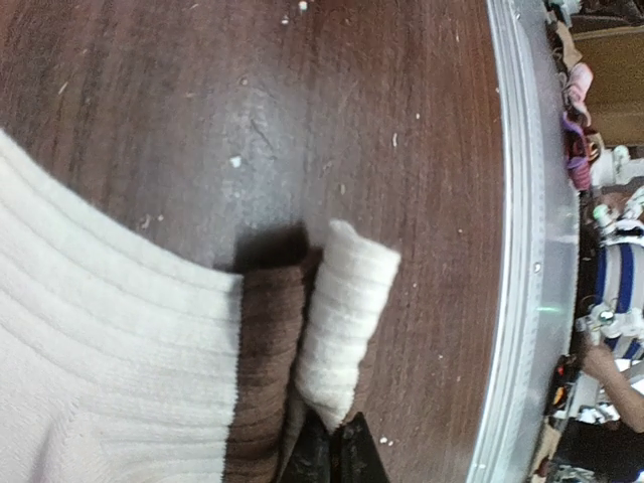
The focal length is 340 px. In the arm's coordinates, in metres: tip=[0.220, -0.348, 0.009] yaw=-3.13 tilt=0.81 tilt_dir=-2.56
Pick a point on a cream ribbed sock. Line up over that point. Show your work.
Cream ribbed sock: pixel (119, 331)
Going straight down, the gripper lands at: (313, 415)
Error right in the image ≈ -0.056 m
Error up in the image ≈ 0.037 m
Image right, in the arm's axes = (cos(yaw), sin(yaw)) = (cos(-3.13), sin(-3.13)) = (-1.000, -0.012)
Image up, in the arm's axes = (-sin(yaw), cos(yaw)) = (0.012, -1.000)
Move = error right × image right + error up × image up = -0.056 × (-1.000, -0.012) + 0.037 × (0.012, -1.000) = (0.056, -0.036) m
Goal = tip + move = (0.220, -0.348) + (0.056, -0.036) = (0.276, -0.384) m
Length of the move = √(0.056² + (-0.036)²) = 0.067 m
Lined up before moving (within 0.02 m)? 0.067 ≥ 0.02, so no
